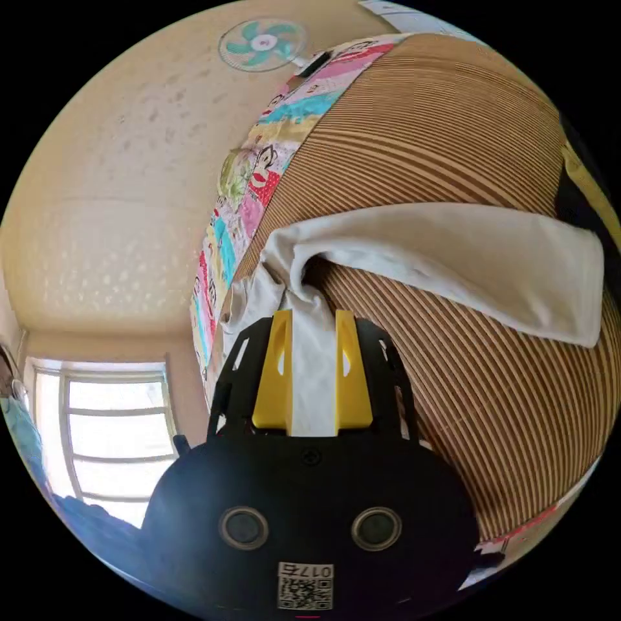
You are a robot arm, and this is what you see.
Which object has the greater depth, the spot at pixel (165, 378) or the spot at pixel (196, 176)? -> spot at pixel (165, 378)
distance from the spot at pixel (165, 378) to the spot at pixel (225, 258) (metres)? Leave out the unit. -> 1.903
What is the Euclidean distance between the spot at pixel (196, 176) and the spot at pixel (184, 196) (metres)? Leave out the unit. -> 0.192
Does the spot at pixel (248, 387) fall at a range of less than 0.1 m from the camera? -> Yep.
What's the front-to-back distance from the spot at pixel (286, 282) to the spot at pixel (225, 258), relative to the camera (metres)? Leave out the unit. -> 0.526
Distance from the spot at pixel (248, 387) to the spot at pixel (339, 204) (metres)? Leave out the unit. -> 0.379
